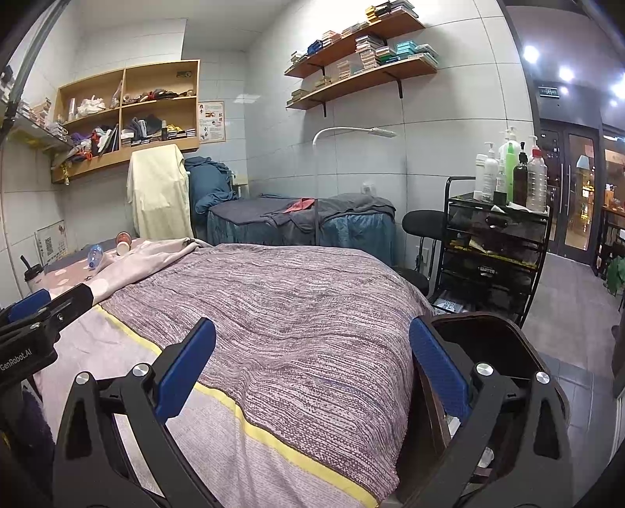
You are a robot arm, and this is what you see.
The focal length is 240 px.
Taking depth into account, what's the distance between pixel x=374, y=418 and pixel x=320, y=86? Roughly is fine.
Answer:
Looks like 172 cm.
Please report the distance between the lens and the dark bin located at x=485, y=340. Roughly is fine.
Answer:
I'd say 36 cm.
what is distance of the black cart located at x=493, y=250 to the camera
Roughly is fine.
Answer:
Close to 56 cm.
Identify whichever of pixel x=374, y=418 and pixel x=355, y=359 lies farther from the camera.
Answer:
That's pixel x=355, y=359.
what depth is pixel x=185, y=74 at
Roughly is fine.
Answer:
Somewhere near 162 cm.
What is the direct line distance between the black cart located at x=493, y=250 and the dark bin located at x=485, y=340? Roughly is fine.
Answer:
33 cm or so.
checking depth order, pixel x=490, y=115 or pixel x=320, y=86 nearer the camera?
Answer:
The nearer one is pixel x=490, y=115.
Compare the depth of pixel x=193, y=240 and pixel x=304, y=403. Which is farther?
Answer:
Farther: pixel x=193, y=240
